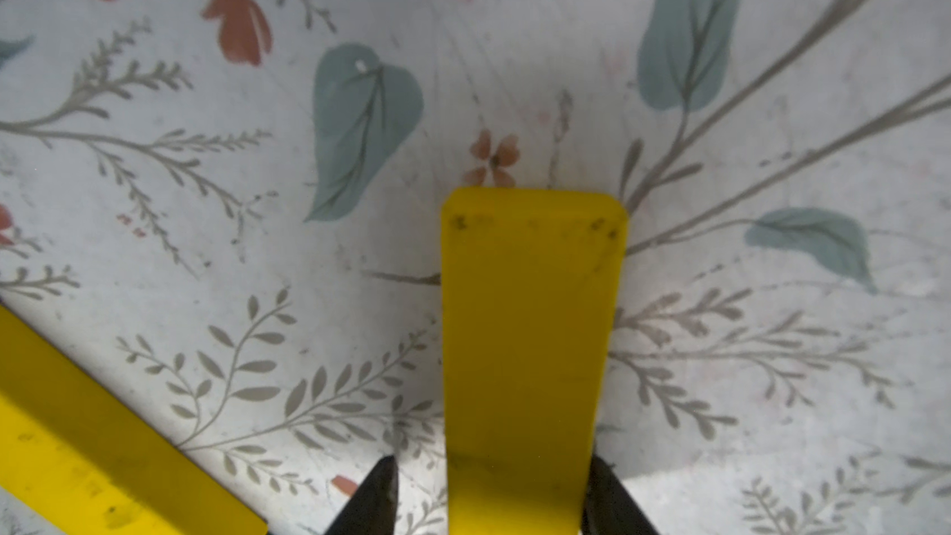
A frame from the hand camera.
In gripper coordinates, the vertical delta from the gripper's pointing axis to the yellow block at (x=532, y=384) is 3.5 centimetres up.
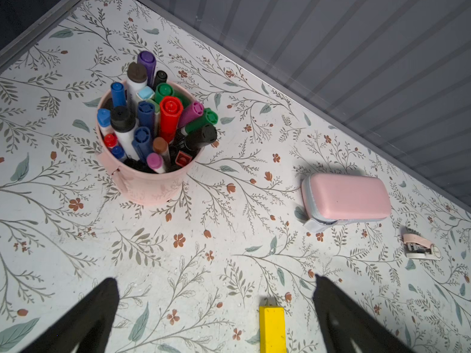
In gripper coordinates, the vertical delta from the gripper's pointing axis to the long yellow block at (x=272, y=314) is 17.5 centimetres down.
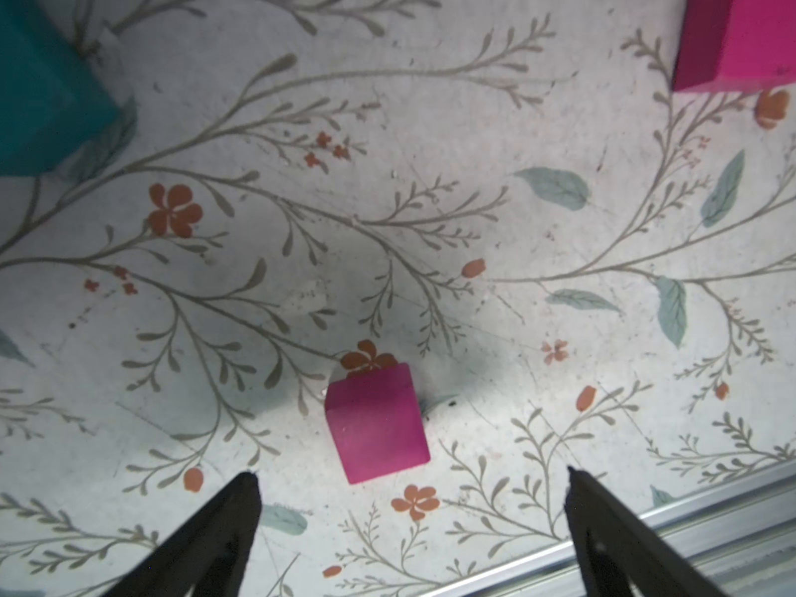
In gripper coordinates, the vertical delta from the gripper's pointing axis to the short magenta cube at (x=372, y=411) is 1.1 centimetres up.
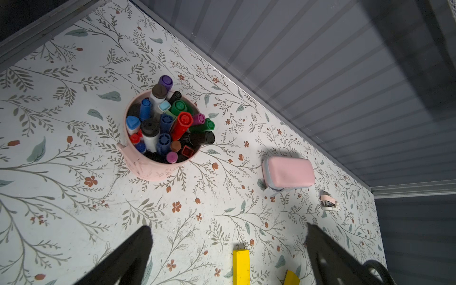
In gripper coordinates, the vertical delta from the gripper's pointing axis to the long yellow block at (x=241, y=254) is 21.4 centimetres down.
